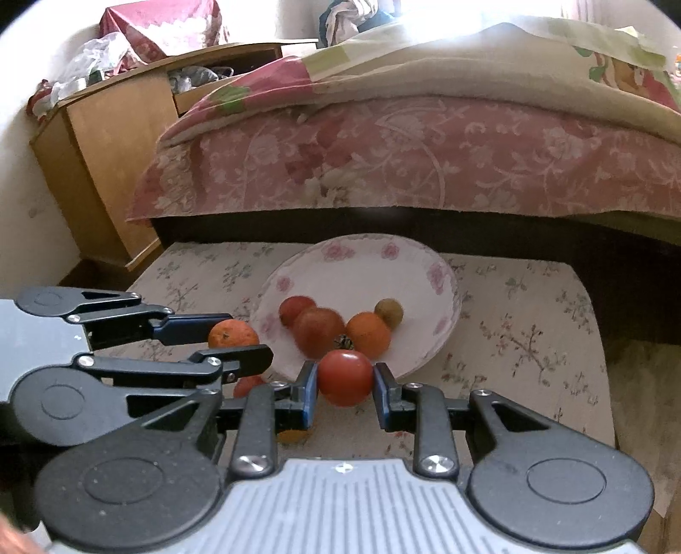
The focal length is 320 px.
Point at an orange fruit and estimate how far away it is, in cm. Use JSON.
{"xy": [367, 331], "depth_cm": 23.4}
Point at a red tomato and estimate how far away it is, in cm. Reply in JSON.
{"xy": [344, 372], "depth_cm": 13.4}
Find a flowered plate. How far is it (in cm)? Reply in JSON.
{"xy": [351, 272], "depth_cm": 32.6}
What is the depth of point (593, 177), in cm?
21.7
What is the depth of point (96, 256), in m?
0.85
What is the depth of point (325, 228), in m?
0.37
